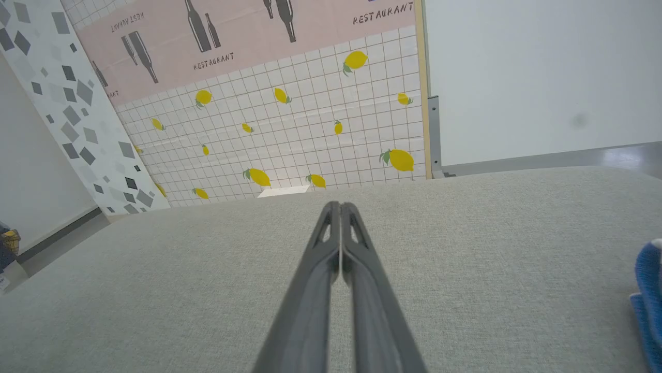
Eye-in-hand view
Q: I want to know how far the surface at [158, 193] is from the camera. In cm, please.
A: 128.2 centimetres
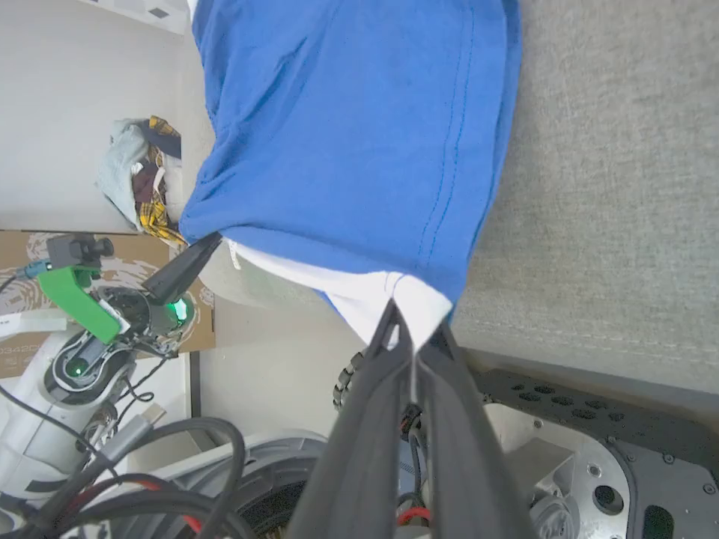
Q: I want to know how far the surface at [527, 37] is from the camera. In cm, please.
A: 13.3 centimetres
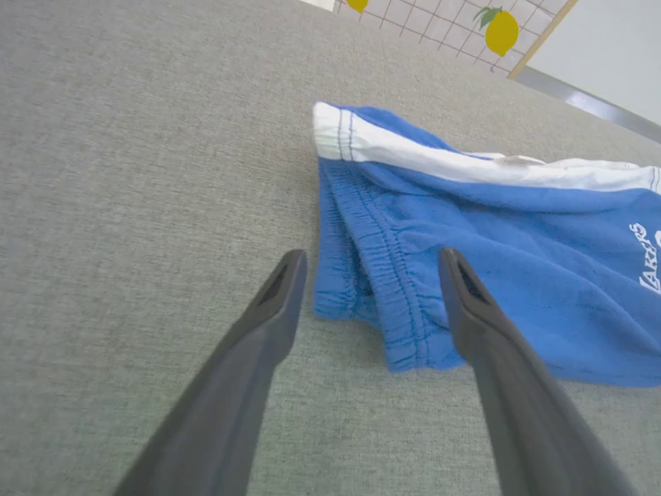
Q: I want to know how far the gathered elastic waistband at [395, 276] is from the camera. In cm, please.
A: 15.1 centimetres
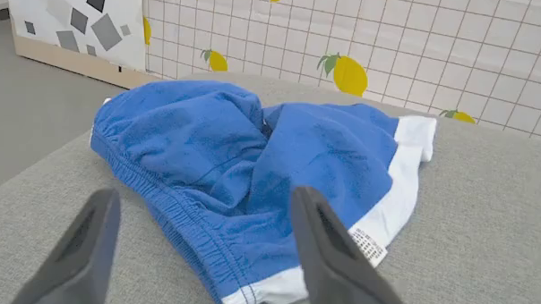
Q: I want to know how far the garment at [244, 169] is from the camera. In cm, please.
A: 29.7 centimetres
